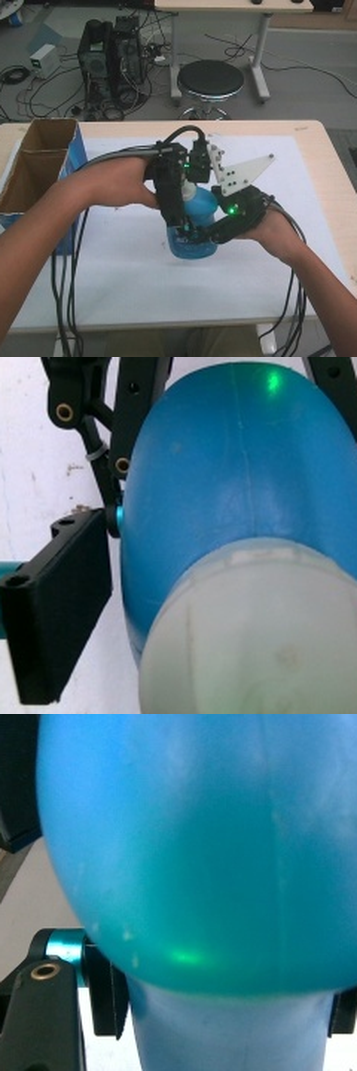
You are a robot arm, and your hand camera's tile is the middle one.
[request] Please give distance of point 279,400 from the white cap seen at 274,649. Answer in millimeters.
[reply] 51 mm.
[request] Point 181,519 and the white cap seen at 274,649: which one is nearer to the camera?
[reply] The white cap seen at 274,649.
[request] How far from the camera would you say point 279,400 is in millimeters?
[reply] 75 mm.
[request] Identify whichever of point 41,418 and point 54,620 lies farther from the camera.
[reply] Point 41,418.
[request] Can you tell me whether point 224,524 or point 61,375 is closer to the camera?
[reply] Point 224,524.
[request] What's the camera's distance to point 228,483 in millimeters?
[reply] 70 mm.
